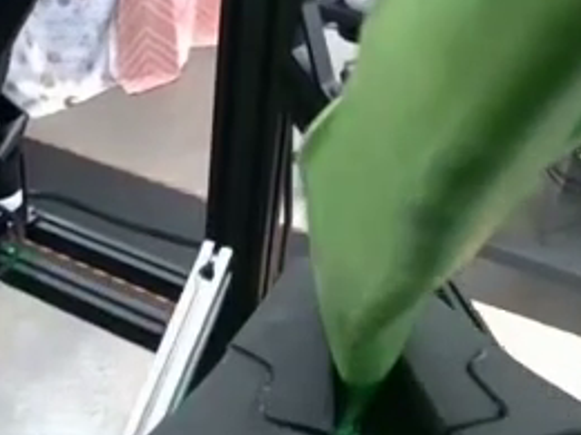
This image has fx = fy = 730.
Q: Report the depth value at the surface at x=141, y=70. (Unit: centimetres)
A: Roughly 310.3 centimetres from the viewpoint.
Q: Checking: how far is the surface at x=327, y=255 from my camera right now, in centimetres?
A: 8.3 centimetres.
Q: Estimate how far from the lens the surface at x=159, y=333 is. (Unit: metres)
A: Close to 0.505 metres.
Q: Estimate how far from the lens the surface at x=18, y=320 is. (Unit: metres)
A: Estimated at 1.762 metres.
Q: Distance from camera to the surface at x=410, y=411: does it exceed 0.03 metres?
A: Yes
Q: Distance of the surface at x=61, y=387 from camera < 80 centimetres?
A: No
